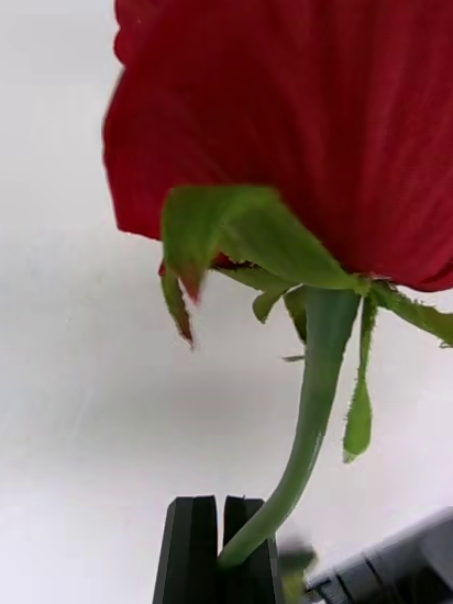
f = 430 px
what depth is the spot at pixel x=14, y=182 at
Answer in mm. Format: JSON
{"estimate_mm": 197}
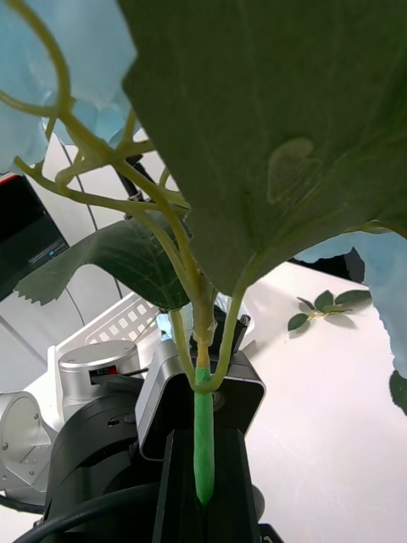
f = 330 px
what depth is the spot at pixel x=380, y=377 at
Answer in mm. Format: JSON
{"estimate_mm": 431}
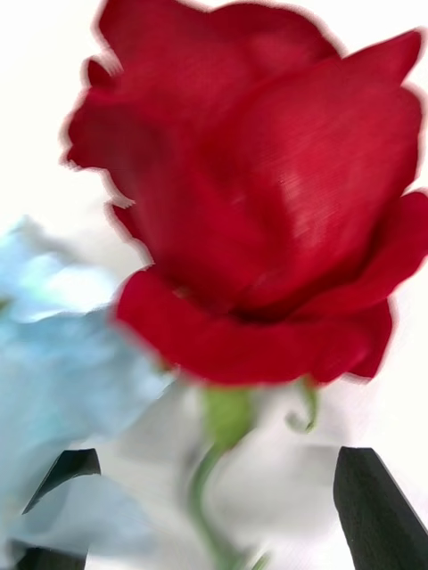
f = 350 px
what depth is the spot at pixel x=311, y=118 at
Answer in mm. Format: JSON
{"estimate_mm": 51}
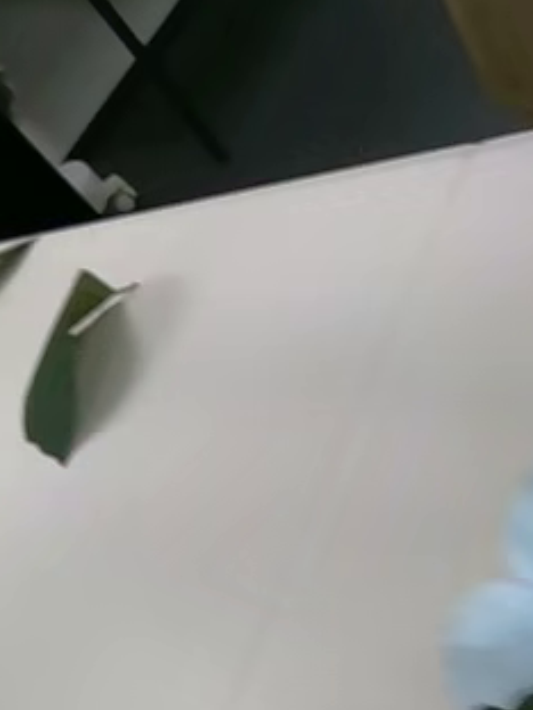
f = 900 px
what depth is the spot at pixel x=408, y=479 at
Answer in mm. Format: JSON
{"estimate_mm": 295}
